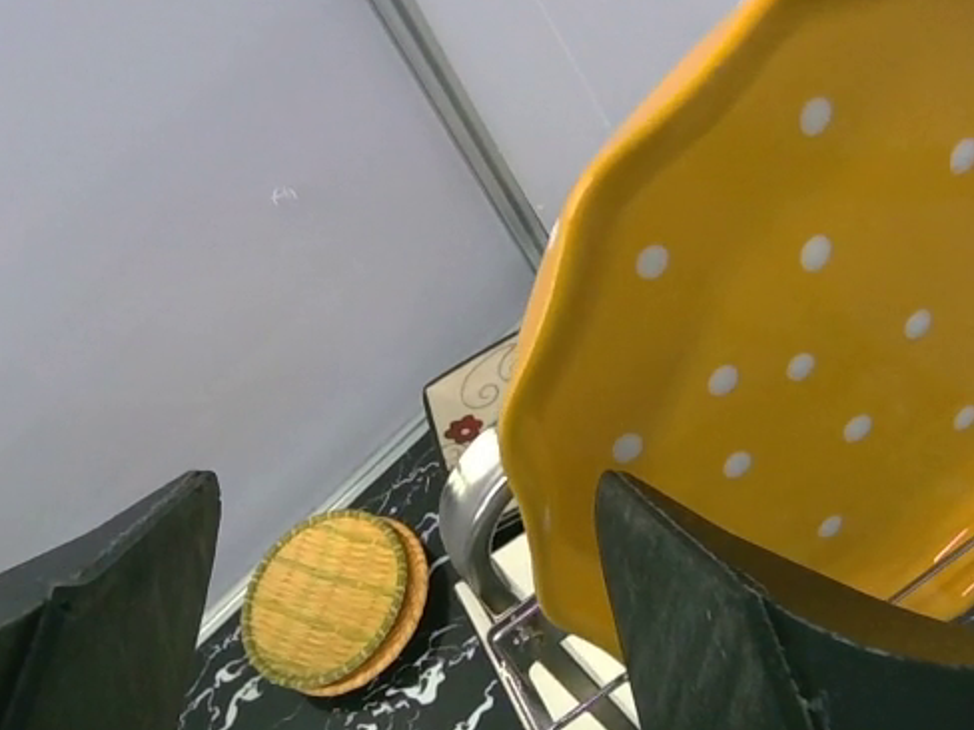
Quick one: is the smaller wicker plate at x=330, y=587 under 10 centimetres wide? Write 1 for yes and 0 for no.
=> 0
